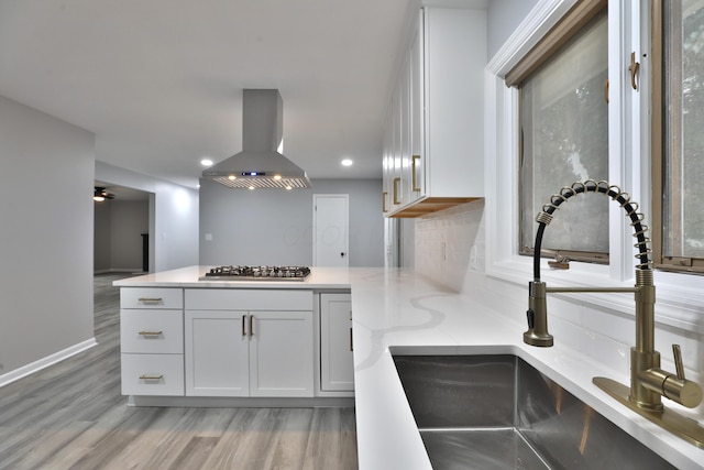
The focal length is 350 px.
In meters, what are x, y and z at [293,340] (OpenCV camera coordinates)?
(-0.40, 0.71, 2.37)

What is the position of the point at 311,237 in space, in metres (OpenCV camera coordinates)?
(-0.80, 0.04, 7.00)

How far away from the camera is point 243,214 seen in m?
7.00

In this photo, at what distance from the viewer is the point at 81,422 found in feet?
7.20

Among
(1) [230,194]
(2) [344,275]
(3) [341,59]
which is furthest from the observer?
(1) [230,194]

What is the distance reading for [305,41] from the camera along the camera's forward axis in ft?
6.67

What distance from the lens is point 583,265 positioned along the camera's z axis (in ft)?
3.49

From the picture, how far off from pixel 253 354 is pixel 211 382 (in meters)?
0.33

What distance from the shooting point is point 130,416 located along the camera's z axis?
2270 millimetres

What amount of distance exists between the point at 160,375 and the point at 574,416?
8.03 ft

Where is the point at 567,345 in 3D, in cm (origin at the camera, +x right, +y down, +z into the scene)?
(62, 32, 101)

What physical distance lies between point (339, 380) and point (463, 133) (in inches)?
68.7

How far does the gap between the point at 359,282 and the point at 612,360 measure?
65.1 inches

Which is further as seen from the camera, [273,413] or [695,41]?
[273,413]

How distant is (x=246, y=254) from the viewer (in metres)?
7.01

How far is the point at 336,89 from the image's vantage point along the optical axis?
106 inches

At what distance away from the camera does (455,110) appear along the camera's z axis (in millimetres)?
1587

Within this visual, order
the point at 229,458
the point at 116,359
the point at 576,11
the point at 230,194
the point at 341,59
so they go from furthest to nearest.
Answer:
the point at 230,194 > the point at 116,359 > the point at 341,59 > the point at 229,458 > the point at 576,11

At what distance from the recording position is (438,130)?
1.58 meters

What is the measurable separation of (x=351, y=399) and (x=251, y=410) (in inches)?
26.7

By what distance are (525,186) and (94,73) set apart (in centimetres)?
281

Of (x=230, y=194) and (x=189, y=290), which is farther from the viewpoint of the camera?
(x=230, y=194)
